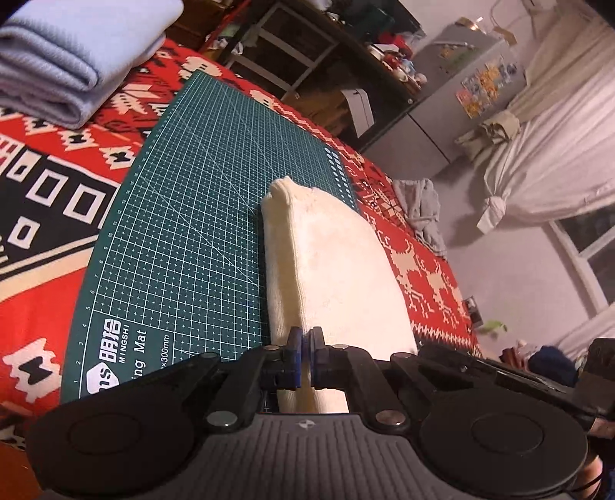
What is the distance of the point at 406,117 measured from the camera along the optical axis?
1367 mm

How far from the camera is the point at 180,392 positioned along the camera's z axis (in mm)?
67

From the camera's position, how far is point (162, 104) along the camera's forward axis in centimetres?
24.3

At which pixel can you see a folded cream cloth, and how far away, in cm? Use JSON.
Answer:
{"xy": [338, 277], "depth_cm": 20.7}

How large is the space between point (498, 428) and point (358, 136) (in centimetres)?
171.7

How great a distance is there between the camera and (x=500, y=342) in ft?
3.800

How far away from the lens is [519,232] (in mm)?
1220

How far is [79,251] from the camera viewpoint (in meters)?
0.127

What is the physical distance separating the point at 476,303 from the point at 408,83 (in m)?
1.264

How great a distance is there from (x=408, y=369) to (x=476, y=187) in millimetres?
1800

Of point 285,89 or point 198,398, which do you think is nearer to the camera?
point 198,398

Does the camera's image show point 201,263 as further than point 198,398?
Yes

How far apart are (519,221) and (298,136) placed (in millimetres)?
1414

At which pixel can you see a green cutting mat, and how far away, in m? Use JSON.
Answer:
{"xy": [185, 231], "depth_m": 0.189}

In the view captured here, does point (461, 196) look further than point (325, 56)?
Yes

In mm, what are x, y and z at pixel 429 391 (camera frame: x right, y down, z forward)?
(33, 33, 68)

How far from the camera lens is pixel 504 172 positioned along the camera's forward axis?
1.269 metres

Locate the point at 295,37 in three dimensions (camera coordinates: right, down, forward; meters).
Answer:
(-0.073, -1.334, 1.251)

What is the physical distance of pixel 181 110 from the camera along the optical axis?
25.6cm
